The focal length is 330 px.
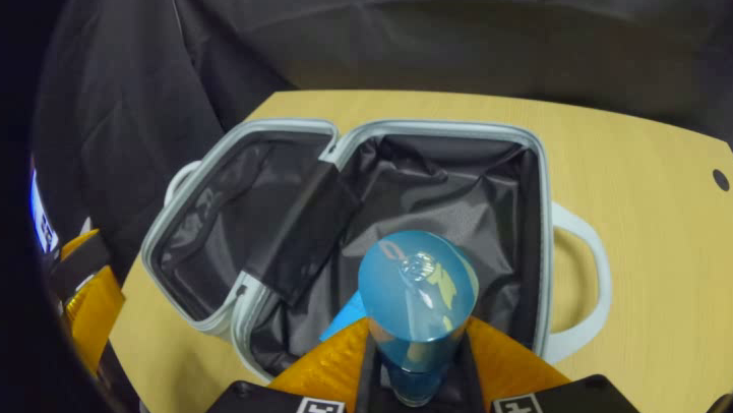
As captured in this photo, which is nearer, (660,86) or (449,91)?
(660,86)

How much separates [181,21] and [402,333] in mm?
1052

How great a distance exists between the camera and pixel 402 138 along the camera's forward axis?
383 mm

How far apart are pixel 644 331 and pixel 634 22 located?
49.2 cm

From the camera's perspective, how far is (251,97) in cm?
86.0

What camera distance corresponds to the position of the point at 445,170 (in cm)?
39.8

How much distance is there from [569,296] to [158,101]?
101.9 cm

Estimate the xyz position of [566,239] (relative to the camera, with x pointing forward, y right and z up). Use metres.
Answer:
(0.307, 0.221, -0.049)

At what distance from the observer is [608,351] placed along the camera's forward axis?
0.693 feet

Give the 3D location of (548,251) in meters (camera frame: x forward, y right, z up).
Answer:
(0.224, 0.143, -0.045)

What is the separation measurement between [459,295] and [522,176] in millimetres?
297

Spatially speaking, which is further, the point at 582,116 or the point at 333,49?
the point at 333,49

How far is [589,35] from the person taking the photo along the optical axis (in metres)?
0.34

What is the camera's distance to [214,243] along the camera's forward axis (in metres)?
0.38

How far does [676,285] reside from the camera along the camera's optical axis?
21.3 centimetres

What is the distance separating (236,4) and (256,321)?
79.9 cm

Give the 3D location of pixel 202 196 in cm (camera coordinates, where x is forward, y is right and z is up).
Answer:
(44.3, -25.1, 0.9)

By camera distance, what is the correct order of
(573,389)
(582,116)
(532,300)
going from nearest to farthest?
(573,389) → (532,300) → (582,116)

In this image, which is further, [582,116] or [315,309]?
[582,116]

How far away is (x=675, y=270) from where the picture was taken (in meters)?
0.22

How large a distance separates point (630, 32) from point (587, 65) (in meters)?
0.11

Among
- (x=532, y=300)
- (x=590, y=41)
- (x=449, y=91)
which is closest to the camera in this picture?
(x=532, y=300)

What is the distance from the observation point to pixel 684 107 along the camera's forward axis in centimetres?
32.9
